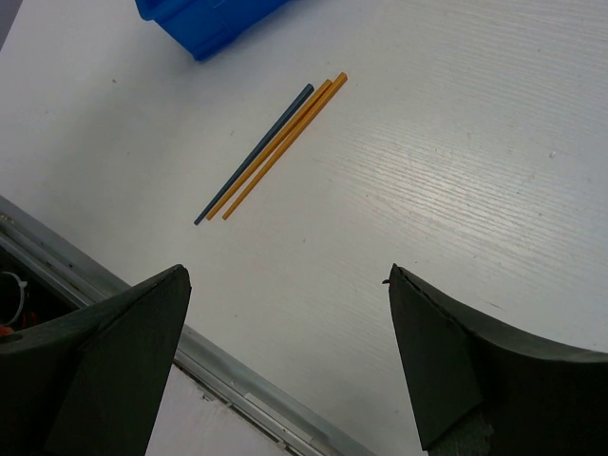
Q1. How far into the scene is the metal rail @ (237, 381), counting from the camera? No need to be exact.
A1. 36 centimeters

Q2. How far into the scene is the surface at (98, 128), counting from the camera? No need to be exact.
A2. 47 centimeters

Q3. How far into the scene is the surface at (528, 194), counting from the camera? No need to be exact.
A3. 30 centimeters

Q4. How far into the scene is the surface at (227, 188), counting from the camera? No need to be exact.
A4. 39 centimeters

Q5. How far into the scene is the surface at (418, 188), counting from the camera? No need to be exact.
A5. 33 centimeters

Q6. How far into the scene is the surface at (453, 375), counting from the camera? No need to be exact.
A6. 9 centimeters

